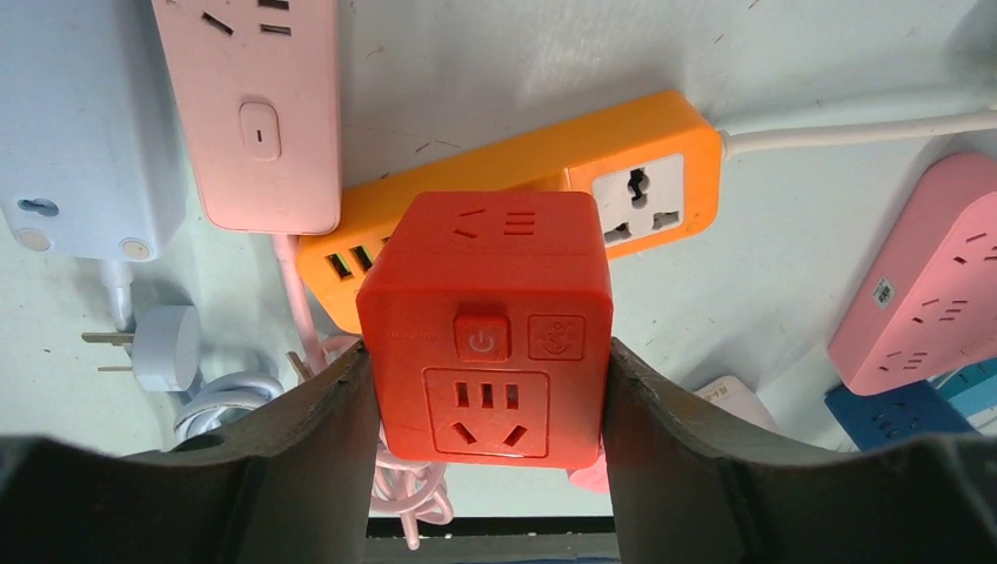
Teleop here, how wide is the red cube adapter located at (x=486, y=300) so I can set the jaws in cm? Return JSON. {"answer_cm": 5.7}
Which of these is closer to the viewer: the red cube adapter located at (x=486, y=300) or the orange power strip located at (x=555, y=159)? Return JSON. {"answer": "red cube adapter"}
